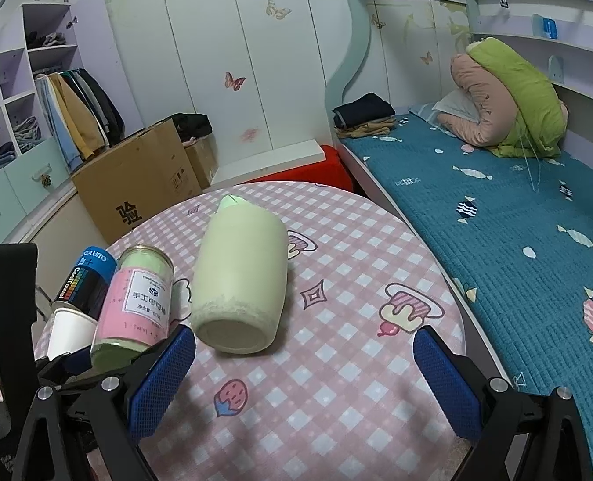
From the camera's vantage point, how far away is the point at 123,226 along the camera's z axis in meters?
1.011

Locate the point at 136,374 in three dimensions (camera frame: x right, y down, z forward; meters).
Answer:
(-0.054, 0.044, 0.071)

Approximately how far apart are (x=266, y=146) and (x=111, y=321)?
1579 mm

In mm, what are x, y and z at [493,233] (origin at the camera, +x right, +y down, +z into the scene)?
(534, -24, 594)

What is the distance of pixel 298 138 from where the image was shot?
160.1 centimetres

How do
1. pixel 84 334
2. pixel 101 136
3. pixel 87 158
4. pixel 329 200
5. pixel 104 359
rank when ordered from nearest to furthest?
1. pixel 104 359
2. pixel 84 334
3. pixel 329 200
4. pixel 87 158
5. pixel 101 136

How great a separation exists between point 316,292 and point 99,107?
158.8cm

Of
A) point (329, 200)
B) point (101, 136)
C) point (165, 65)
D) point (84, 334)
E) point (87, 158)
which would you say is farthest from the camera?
point (165, 65)

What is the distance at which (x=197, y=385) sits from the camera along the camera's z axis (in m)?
0.182

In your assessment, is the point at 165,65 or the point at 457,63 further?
the point at 165,65

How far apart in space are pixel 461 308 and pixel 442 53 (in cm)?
168.9

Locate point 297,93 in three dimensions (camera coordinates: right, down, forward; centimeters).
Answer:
(0.3, -86.9, 143.7)

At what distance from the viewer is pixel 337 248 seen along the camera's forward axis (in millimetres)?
274

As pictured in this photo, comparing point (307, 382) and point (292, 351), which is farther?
point (292, 351)

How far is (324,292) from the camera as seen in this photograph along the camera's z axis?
0.232 m

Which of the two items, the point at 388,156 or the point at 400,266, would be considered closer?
the point at 400,266

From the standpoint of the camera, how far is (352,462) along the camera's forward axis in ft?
0.382

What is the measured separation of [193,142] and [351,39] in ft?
3.520

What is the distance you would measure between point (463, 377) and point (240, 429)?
0.149m

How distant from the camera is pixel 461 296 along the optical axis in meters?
0.511

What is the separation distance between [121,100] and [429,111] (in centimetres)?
186.8

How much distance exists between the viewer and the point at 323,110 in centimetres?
151.1

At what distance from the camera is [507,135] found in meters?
0.870
